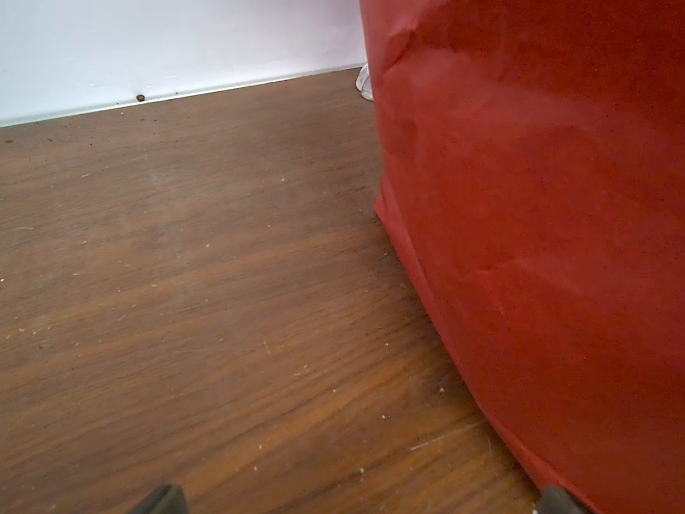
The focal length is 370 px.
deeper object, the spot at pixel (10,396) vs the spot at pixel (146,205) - The spot at pixel (146,205).
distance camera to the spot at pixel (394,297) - 24.2 centimeters.
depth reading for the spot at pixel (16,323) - 22.6 centimeters.
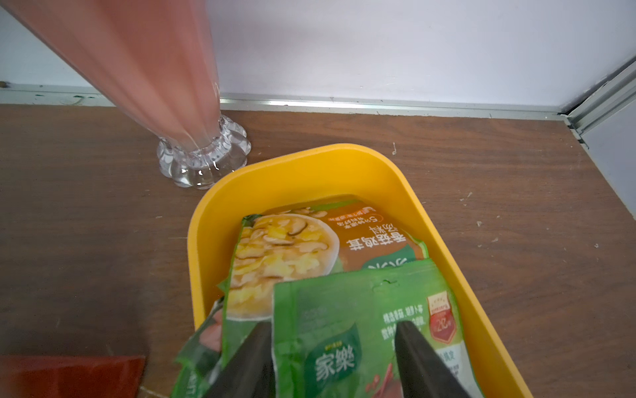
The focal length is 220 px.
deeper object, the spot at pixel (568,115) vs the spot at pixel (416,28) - The spot at pixel (568,115).
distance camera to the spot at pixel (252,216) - 18.5 centimeters.
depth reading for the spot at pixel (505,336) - 20.9 centimeters.
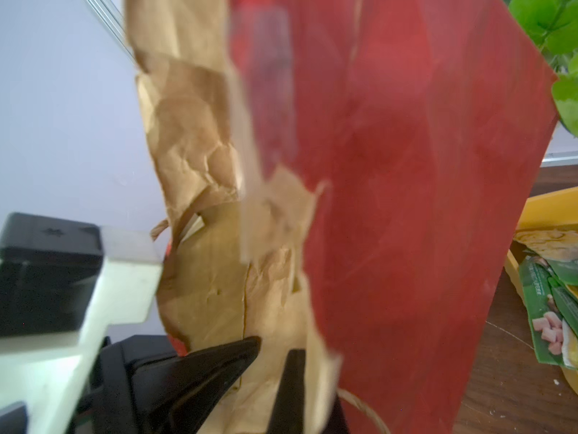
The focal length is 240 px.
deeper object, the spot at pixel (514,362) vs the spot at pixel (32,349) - The spot at pixel (514,362).
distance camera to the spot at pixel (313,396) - 6.6 centimeters.
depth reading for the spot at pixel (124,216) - 53.6 centimeters.
